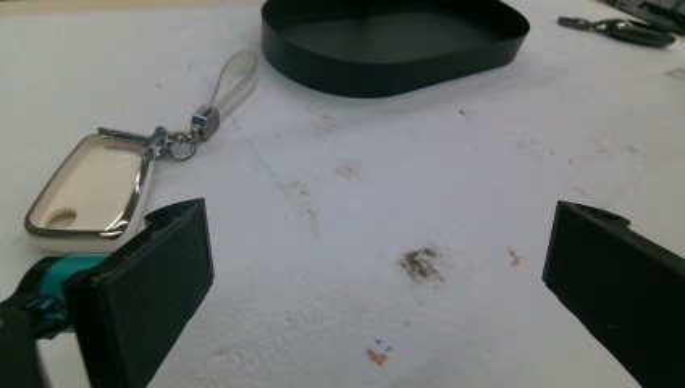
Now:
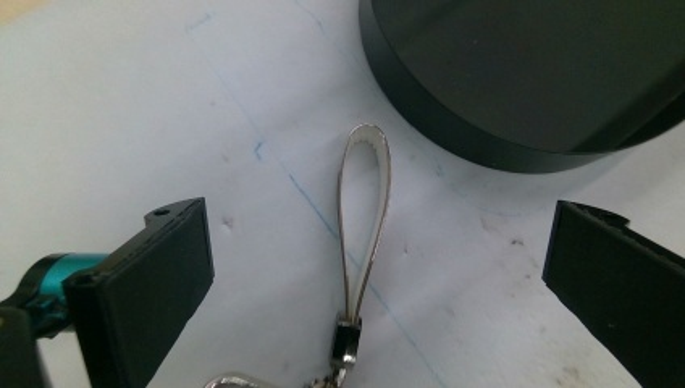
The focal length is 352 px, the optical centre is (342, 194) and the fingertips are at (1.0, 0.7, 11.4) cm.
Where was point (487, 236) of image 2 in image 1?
[309, 113]
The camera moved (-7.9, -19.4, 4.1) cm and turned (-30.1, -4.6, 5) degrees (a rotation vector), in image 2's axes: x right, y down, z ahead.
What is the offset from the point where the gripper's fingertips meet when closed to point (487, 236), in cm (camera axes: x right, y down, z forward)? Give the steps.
Match in image 1: (309, 113)
Lens distortion: small
Corrected for the turn = (309, 113) rotated by (30.1, 4.6, -5) degrees = (313, -130)
Disparity in y = -130 - 236 = -366 px
Pixels from centre = -130 - 194 = -324 px
Depth = (focal length · move down - pixels from centre · move ahead) / disparity = (352 · (-19.4) - (-324) · 4.1) / (-366) = (-6828.8 - (-1328.4)) / (-366) = -5500.4 / (-366) = 15.0 cm
Right of the camera = (x - centre x) · depth / focal length = (487 - 342) · 15.0 / 352 = 6.2 cm
Down from the camera = (y - centre y) · depth / focal length = (236 - 194) · 15.0 / 352 = 1.8 cm
Offset = (right, down, depth) - fingertips = (6.2, 1.8, 15.0) - (1.0, 0.7, 11.4) = (5.2, 1.1, 3.6) cm
Between the fingers? no
